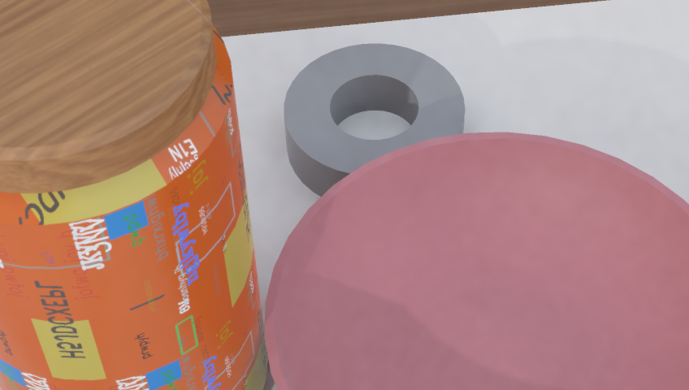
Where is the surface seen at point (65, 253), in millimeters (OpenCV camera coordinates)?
(-64, 13, 300)

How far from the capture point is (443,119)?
0.463m

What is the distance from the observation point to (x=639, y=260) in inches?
16.76

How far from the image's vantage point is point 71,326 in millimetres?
322

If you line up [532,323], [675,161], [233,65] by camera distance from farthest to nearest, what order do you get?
1. [233,65]
2. [675,161]
3. [532,323]

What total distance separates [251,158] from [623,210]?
0.448 ft

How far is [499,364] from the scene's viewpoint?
0.415 m

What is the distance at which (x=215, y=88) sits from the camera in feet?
1.024

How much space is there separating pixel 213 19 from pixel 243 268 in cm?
46.0

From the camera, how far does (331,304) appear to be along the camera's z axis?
0.418 meters

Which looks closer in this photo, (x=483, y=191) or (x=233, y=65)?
(x=483, y=191)

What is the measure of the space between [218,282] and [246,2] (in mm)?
468

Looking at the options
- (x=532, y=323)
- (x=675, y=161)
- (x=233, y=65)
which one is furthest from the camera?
(x=233, y=65)

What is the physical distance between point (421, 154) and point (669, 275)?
8.9 cm

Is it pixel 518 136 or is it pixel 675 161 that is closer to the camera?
pixel 518 136

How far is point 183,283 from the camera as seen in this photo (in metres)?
0.326

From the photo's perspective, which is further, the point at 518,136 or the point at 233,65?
the point at 233,65

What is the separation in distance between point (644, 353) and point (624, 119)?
0.354 ft

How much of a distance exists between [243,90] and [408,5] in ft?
1.057

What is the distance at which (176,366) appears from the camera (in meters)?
0.349

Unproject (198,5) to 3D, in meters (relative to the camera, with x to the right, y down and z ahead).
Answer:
(-0.034, -0.045, 0.306)

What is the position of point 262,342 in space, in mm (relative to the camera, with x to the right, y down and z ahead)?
(-25, 45, 398)

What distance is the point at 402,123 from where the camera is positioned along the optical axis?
0.488 metres
